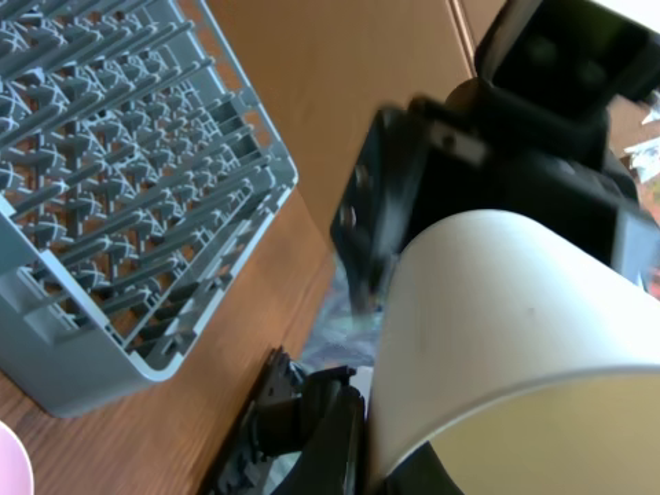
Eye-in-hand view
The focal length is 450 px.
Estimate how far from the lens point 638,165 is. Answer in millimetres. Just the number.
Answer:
904
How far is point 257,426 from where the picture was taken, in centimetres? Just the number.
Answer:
53.7
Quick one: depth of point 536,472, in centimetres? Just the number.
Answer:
10.8
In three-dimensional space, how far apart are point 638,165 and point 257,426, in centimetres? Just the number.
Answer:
92.4
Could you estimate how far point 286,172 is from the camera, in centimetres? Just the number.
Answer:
75.9
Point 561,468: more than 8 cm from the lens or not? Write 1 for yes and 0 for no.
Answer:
1
